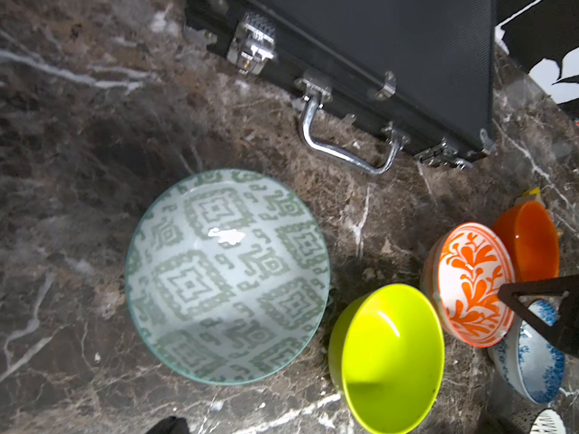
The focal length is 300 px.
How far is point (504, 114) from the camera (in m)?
0.466
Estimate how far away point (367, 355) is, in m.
0.286
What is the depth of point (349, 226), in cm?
29.3
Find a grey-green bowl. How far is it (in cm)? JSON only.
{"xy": [227, 277], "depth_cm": 21.6}
